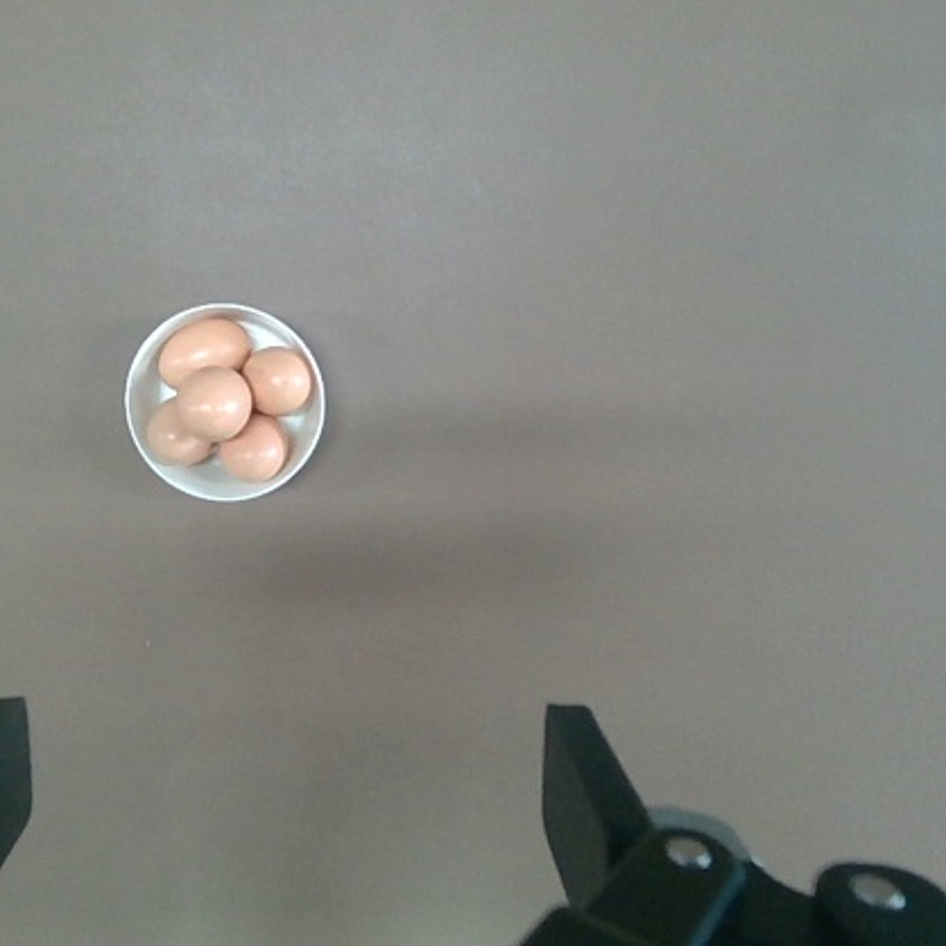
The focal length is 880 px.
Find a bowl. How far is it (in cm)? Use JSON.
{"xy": [209, 483], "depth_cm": 53.5}
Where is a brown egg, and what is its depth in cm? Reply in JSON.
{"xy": [209, 345], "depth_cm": 52.4}
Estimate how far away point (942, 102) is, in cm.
53.7
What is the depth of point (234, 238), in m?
0.552
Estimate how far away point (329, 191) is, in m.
0.547
